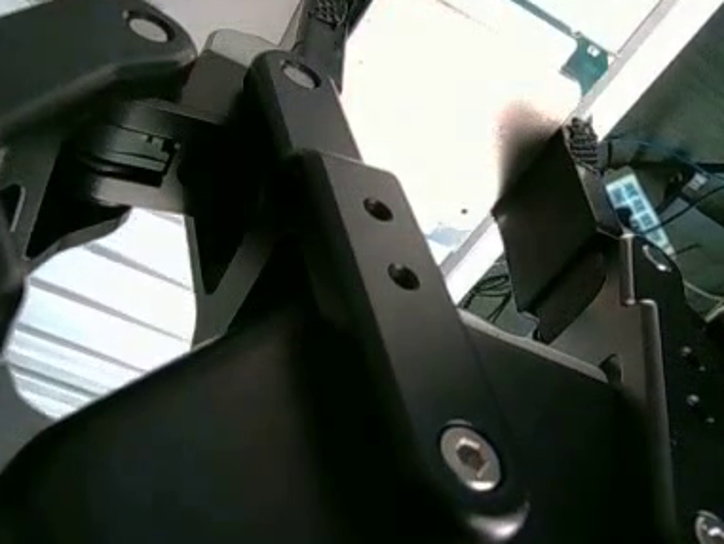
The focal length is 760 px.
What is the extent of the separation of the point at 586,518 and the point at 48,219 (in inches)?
3.36

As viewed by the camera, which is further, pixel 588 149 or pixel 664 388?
pixel 588 149

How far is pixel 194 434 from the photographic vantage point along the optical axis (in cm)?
6.8

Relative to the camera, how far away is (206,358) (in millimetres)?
77

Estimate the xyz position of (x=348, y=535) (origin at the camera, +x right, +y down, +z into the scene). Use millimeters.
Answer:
(-1, 24, 67)

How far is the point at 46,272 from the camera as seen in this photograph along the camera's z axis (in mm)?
400

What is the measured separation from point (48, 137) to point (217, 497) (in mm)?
50

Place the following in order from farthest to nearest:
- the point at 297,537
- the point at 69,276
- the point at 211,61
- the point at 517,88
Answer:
the point at 69,276 → the point at 517,88 → the point at 211,61 → the point at 297,537

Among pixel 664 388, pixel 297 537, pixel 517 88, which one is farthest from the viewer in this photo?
pixel 517 88

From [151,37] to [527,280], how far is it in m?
0.08

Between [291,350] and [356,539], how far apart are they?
0.87 inches

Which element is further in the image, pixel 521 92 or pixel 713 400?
pixel 521 92

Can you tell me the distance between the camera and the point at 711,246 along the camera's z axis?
1.33 metres

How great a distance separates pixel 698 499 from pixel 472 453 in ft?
0.09

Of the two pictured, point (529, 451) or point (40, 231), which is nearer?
point (529, 451)

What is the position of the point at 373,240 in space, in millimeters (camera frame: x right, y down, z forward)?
(1, -4, 87)

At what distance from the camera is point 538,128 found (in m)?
0.15

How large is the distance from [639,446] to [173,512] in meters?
0.06

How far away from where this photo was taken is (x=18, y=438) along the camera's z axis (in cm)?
6.9

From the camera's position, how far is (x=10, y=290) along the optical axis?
6.7cm

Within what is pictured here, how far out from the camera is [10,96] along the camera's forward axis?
0.277ft

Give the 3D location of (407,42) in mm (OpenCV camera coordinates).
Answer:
(9, -43, 142)

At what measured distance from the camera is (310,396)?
0.08 m
